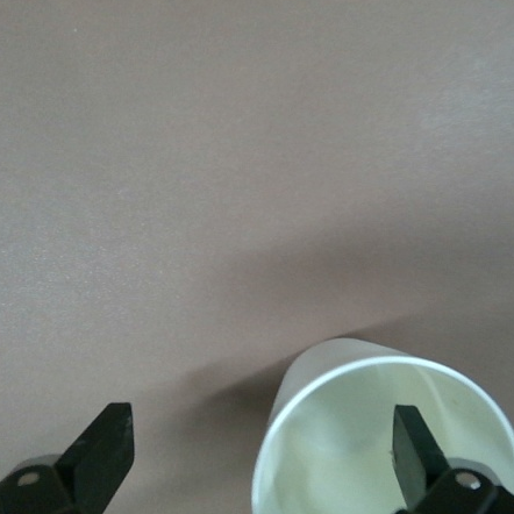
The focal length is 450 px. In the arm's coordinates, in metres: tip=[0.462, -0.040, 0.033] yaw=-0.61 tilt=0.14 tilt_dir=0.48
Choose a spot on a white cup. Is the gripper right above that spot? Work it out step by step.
White cup: at (325, 476)
Spot straight below the gripper: (262, 430)
Error right in the picture ≈ 0.027 m
Error up in the picture ≈ -0.034 m
Picture right, in the arm's axes = (cos(yaw), sin(yaw)) = (cos(-0.61), sin(-0.61)) = (0.820, -0.573)
Picture up, in the arm's axes = (-sin(yaw), cos(yaw)) = (0.573, 0.820)
Move = error right × picture right + error up × picture up = 0.027 × (0.820, -0.573) + (-0.034) × (0.573, 0.820) = (0.003, -0.043) m
Goal = tip + move = (0.462, -0.040) + (0.003, -0.043) = (0.465, -0.083) m
Length of the move = √(0.003² + (-0.043)²) = 0.043 m
Lined up (within 0.02 m)? 0.043 ≥ 0.02, so no
